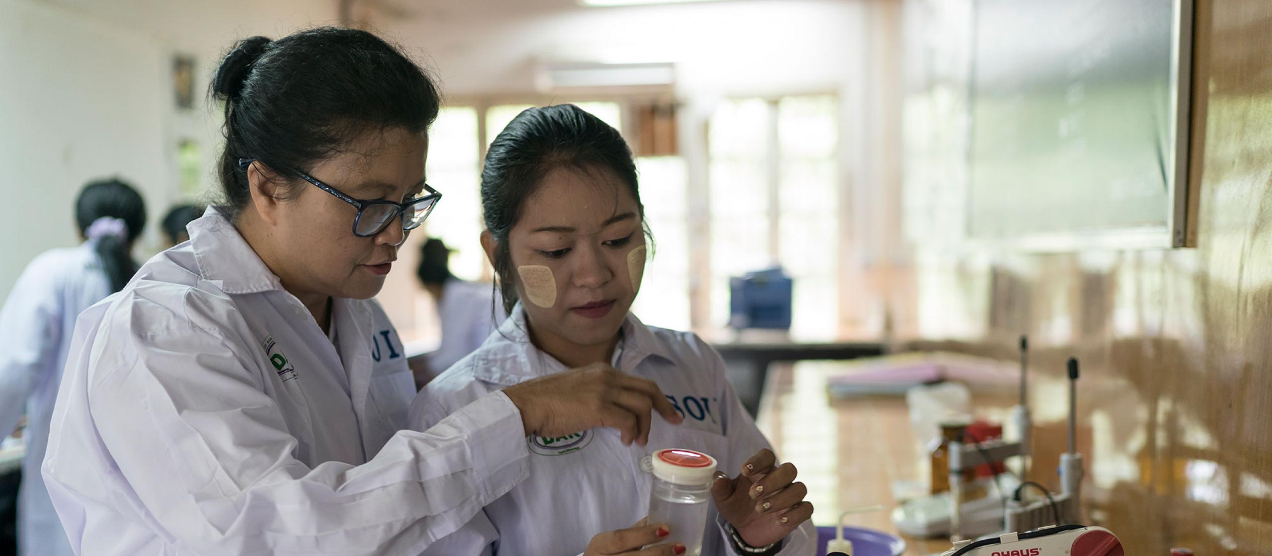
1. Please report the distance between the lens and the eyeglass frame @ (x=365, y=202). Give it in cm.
108.1cm
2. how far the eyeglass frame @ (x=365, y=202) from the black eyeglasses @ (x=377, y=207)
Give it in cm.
1.2cm
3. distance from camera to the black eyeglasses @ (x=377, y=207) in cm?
108.9cm
